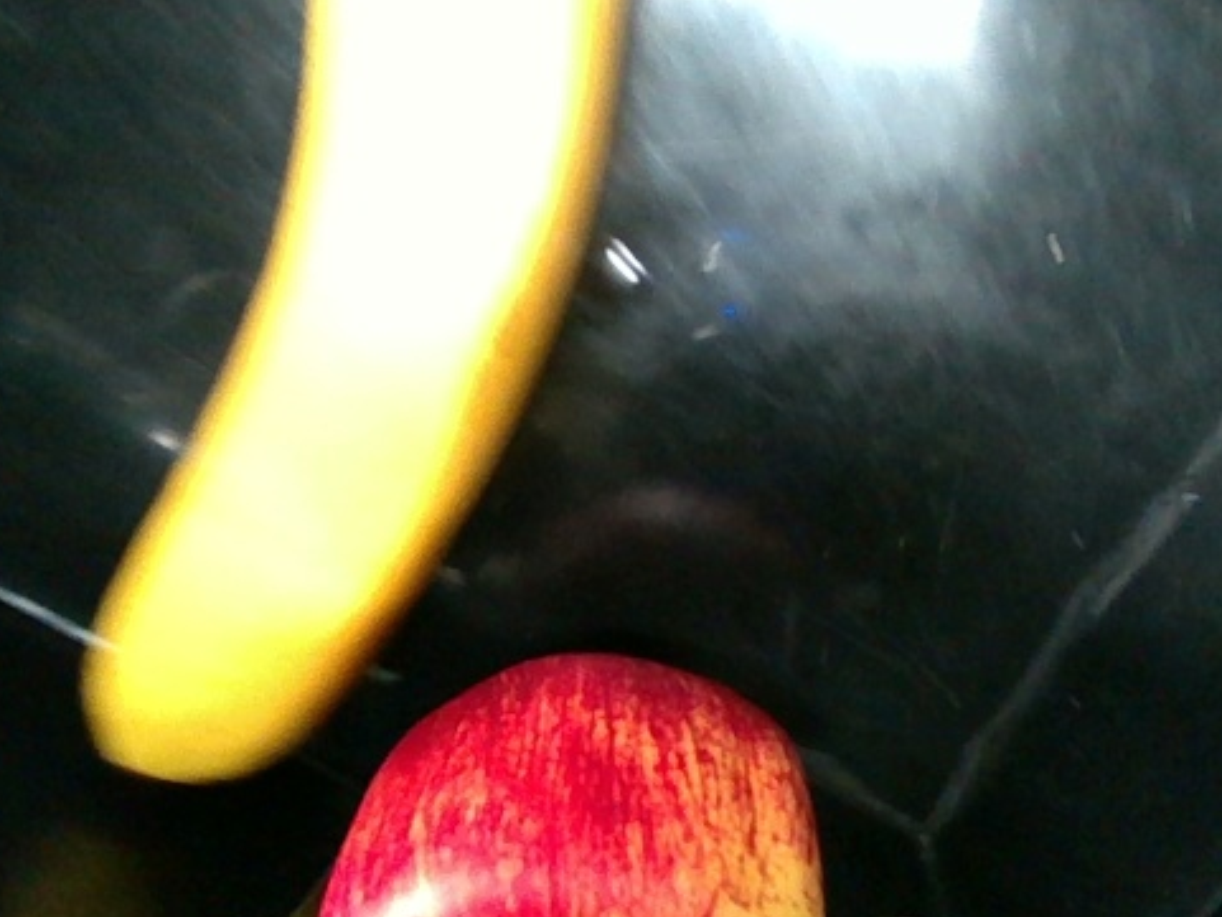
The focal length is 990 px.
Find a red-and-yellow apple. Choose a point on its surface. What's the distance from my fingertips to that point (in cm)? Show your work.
Where the fingertips would meet: at (599, 868), depth ≈ 16.4 cm
Red-and-yellow apple: at (562, 870), depth ≈ 10.4 cm
Forward = object depth - fingertip depth = 10.4 - 16.4 = -6.0 cm
Right of the fingertips ≈ 0.0 cm
Down from the fingertips ≈ -2.3 cm
Straight-line distance = sqrt(forward^2 + right^2 + down^2) = sqrt((-6.0)^2 + 0.0^2 + (-2.3)^2) = 6.4 cm
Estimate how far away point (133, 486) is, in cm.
17.8
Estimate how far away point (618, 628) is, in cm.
17.5
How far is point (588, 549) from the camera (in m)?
0.172
